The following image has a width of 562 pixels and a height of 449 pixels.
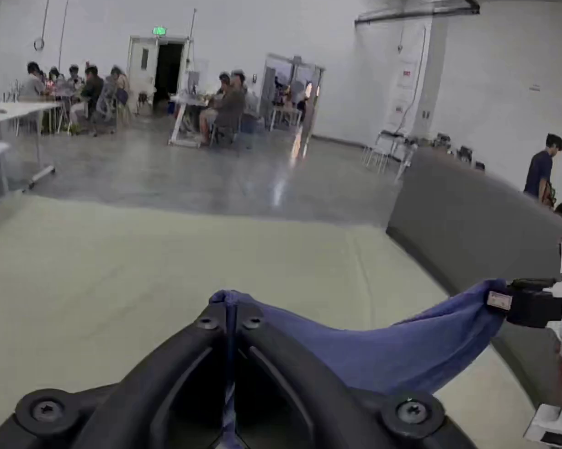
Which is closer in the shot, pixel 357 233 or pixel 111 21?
pixel 357 233

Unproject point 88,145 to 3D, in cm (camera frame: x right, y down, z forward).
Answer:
(-271.5, -108.4, 287.3)

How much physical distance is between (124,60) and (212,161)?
13.851ft

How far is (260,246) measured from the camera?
0.997m

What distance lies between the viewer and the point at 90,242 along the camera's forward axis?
0.717 m

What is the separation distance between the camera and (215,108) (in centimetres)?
348.6

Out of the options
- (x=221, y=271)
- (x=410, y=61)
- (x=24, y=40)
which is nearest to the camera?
(x=221, y=271)

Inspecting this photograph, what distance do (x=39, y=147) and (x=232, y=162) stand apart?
8.248 feet

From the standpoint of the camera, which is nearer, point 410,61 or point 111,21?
point 111,21

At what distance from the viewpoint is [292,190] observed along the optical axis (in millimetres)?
3172

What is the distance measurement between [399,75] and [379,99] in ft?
3.314

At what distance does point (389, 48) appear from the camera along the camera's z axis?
634.7 cm

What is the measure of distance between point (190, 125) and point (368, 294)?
410.4 cm

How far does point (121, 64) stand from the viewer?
4.577 meters

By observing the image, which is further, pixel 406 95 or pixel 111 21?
pixel 406 95

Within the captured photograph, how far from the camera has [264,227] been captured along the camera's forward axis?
113.0cm

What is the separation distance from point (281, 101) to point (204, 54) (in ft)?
7.805

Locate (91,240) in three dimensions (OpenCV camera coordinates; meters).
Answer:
(-0.635, 0.074, 0.722)

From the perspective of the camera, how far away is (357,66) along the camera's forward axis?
253.03 inches

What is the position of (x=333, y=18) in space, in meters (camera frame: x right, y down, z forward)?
(1.728, -5.443, 5.535)

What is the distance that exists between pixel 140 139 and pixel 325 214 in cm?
312.2

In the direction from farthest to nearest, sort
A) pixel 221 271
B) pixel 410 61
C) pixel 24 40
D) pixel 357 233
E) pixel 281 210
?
pixel 410 61, pixel 24 40, pixel 281 210, pixel 357 233, pixel 221 271

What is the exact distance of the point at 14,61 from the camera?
3.221 metres
